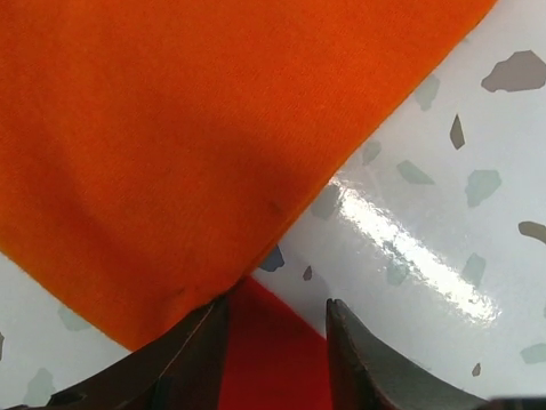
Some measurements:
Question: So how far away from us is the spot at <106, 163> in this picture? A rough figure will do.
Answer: 5in

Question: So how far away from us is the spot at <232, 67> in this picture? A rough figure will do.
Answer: 5in

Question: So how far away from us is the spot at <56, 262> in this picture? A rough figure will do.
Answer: 5in

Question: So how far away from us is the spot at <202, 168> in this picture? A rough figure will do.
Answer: 5in

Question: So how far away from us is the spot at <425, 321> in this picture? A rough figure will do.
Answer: 6in

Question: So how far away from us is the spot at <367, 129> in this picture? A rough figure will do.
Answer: 5in

